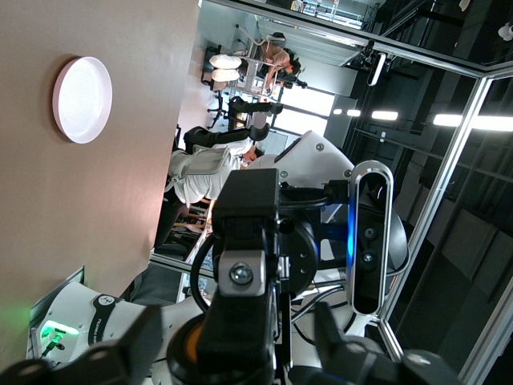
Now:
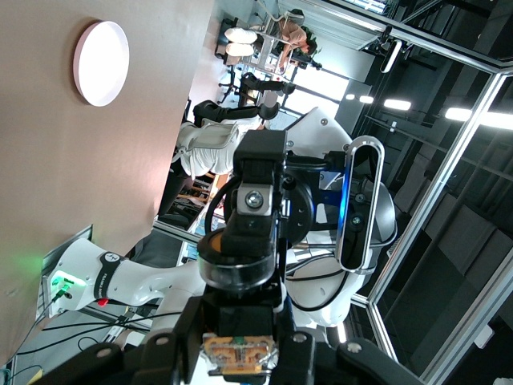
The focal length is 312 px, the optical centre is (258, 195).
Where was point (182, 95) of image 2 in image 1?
[170, 125]
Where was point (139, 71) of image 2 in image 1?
[124, 104]
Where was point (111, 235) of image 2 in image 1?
[105, 274]
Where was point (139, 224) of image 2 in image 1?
[135, 259]
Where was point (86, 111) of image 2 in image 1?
[69, 150]
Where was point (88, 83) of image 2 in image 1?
[69, 120]
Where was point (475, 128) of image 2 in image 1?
[468, 133]
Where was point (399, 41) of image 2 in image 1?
[383, 54]
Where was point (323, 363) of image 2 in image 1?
on the gripper
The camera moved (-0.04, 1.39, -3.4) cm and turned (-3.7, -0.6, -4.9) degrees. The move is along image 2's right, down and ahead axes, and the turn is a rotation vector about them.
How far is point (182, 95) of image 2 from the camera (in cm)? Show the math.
In image 1: (170, 125)
Lens distortion: small
Corrected for the turn = (170, 125) rotated by (3.7, 0.6, 4.9) degrees = (179, 96)
Disparity in x = 179 - 182 = -3 px, too small to triangulate
Depth ~ 130.5 cm
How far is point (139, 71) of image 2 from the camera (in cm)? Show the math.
In image 1: (124, 104)
Lens distortion: small
Corrected for the turn = (124, 104) rotated by (3.7, 0.6, 4.9) degrees = (134, 71)
Disparity in x = 134 - 139 = -5 px, too small to triangulate
Depth ~ 88.5 cm
